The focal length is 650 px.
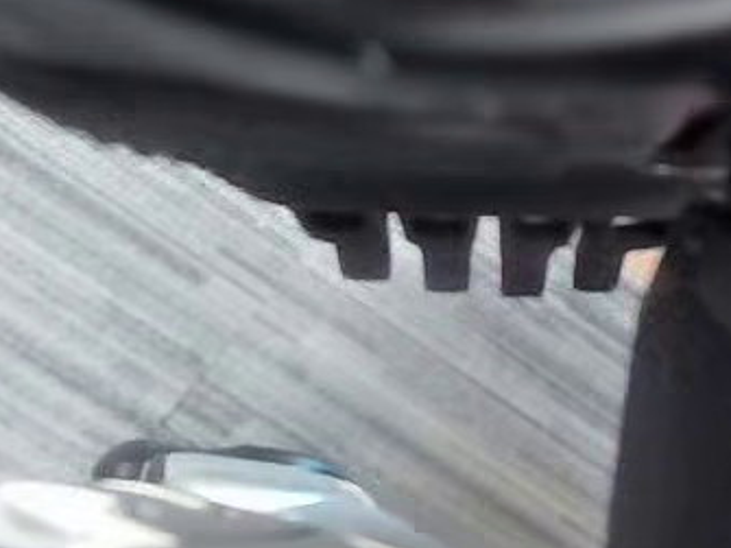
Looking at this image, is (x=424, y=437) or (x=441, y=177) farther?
(x=424, y=437)

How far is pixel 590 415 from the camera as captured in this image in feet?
2.032

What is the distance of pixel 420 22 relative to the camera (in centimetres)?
4.8

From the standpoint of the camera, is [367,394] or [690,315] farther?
[367,394]

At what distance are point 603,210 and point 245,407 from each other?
1.763ft

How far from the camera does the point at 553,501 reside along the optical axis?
595 millimetres

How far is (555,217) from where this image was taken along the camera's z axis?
0.243 feet

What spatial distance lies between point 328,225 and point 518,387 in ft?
1.822

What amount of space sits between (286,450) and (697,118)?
55.7 cm

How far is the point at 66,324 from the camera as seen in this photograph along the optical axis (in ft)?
1.901

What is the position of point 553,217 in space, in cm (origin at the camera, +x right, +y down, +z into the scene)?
(2.2, -0.7, 7.4)

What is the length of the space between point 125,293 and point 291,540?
514 mm

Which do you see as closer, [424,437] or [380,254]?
[380,254]

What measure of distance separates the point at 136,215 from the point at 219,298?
0.095 meters

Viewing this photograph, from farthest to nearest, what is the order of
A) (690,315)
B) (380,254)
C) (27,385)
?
(27,385)
(380,254)
(690,315)

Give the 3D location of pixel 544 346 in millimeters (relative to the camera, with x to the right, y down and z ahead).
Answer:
(178, 73, 631)

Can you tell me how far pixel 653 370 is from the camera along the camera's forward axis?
0.058m

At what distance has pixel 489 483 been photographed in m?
0.591

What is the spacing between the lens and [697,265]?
54 mm

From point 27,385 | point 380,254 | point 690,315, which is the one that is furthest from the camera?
point 27,385

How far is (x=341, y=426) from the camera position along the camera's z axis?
586mm

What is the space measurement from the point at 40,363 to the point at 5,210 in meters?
0.125

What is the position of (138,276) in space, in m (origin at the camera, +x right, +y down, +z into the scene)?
(-0.180, 0.005, 0.593)
